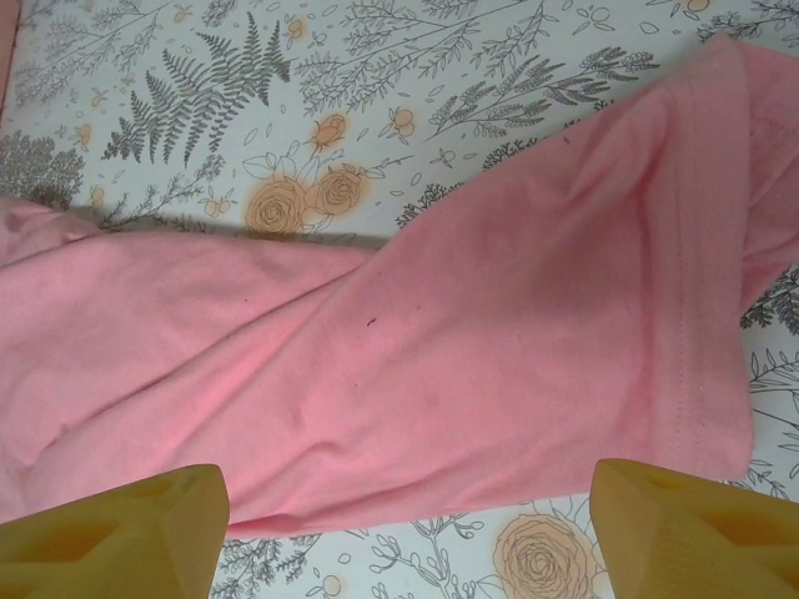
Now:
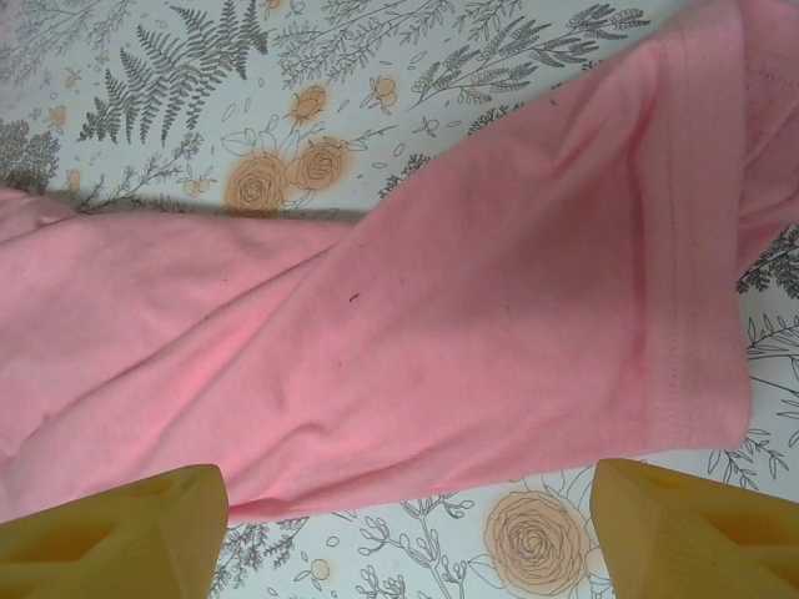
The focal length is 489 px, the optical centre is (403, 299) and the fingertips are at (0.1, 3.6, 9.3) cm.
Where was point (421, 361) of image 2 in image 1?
[436, 385]
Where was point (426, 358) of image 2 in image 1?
[440, 383]
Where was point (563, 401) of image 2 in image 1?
[573, 428]
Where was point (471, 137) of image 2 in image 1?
[487, 170]
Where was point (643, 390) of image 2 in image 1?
[650, 420]
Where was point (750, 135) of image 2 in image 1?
[755, 179]
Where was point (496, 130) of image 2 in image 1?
[511, 164]
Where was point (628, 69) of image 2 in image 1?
[639, 113]
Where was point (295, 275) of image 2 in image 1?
[314, 298]
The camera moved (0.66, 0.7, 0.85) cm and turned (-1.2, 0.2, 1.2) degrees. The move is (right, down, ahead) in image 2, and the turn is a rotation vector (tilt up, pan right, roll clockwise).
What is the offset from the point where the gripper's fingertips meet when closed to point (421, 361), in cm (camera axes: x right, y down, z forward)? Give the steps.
Match in image 1: (436, 385)
Lens distortion: small
Corrected for the turn = (436, 385) rotated by (1.2, -0.2, -1.2) degrees = (436, 374)
Parallax in x = 436 − 421 = 15 px
Pixels from centre = 436 − 403 = 33 px
Depth = (focal length × move right − pixels from centre × move ahead) / parallax = (489 × 0.66 − 33 × 0.85) / 15 = (322.74 − 28.05) / 15 = 294.69 / 15 = 19.6 cm
Right of the camera = (x − centre x) × depth / focal length = (421 − 403) × 19.6 / 489 = 0.7 cm
Down from the camera = (y − centre y) × depth / focal length = (361 − 299) × 19.6 / 489 = 2.5 cm
Offset = (right, down, depth) − fingertips = (0.7, 2.5, 19.6) − (0.1, 3.6, 9.3) = (0.6, -1.1, 10.3) cm
If I closed now, would that point be between the fingertips? no
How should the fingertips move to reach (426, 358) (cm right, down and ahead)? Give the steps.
Match in image 1: (440, 383)
Lens distortion: small
Corrected for the turn = (440, 383) rotated by (1.2, -0.2, -1.2) degrees = (440, 372)
Parallax in x = 440 − 426 = 14 px
Pixels from centre = 440 − 403 = 37 px
Depth = (focal length × move right − pixels from centre × move ahead) / parallax = (489 × 0.66 − 37 × 0.85) / 14 = (322.74 − 31.45) / 14 = 291.29 / 14 = 20.8 cm
Right of the camera = (x − centre x) × depth / focal length = (426 − 403) × 20.8 / 489 = 1.0 cm
Down from the camera = (y − centre y) × depth / focal length = (358 − 299) × 20.8 / 489 = 2.5 cm
Offset = (right, down, depth) − fingertips = (1.0, 2.5, 20.8) − (0.1, 3.6, 9.3) = (0.9, -1.1, 11.5) cm
If I closed now, would that point be between the fingertips? no
